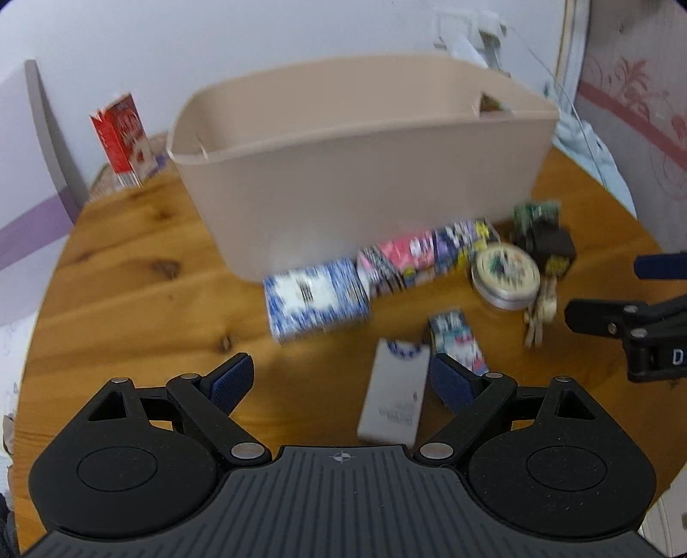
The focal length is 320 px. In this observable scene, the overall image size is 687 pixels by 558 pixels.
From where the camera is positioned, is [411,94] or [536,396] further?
[411,94]

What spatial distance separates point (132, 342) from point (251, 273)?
4.67 inches

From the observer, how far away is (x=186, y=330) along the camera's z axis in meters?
0.219

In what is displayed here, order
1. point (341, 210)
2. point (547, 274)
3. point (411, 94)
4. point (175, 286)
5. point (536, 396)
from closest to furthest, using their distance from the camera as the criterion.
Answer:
point (536, 396) → point (341, 210) → point (547, 274) → point (175, 286) → point (411, 94)

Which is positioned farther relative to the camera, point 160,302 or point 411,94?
point 411,94

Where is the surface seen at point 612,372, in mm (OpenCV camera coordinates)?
(203, 69, 171)

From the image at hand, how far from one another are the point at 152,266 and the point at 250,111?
188 mm

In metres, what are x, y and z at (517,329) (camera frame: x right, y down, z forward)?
(0.123, 0.034, 0.204)

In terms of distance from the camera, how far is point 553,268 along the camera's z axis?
22.1cm

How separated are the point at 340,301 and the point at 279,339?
46mm

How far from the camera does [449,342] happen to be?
0.177 metres

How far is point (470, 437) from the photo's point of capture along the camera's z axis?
0.064m

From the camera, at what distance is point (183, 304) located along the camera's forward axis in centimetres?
23.5

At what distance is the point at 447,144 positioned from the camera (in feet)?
0.551

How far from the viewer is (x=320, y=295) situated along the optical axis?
0.205 m

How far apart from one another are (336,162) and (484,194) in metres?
0.123

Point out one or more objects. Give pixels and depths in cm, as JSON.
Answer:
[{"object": "wooden table", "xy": [128, 292], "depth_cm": 24.7}, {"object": "white box", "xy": [395, 394], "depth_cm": 16.7}]

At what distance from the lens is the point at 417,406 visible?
162mm
